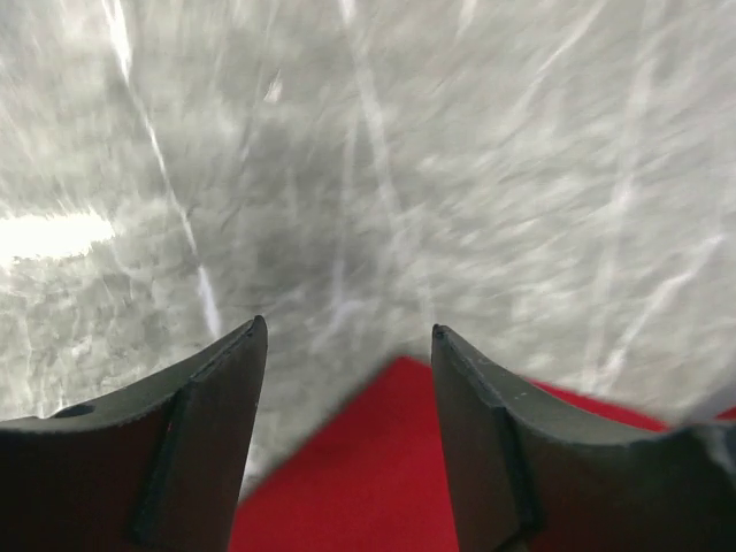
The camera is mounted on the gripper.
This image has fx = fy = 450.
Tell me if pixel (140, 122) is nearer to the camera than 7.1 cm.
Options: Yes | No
No
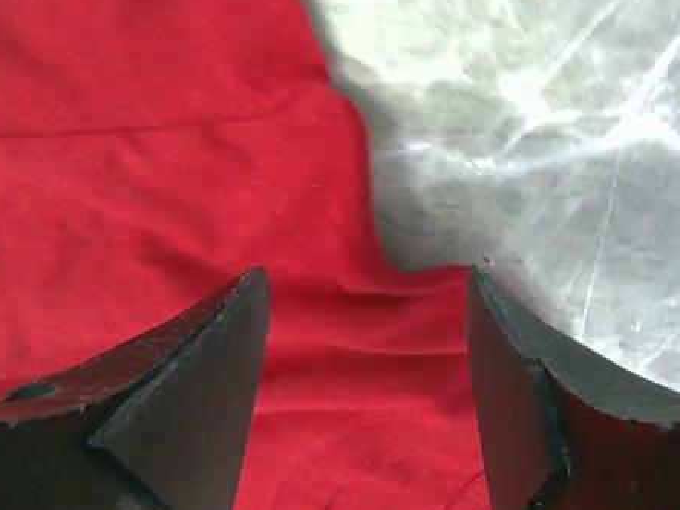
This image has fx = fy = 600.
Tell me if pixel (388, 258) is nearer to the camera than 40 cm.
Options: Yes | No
Yes
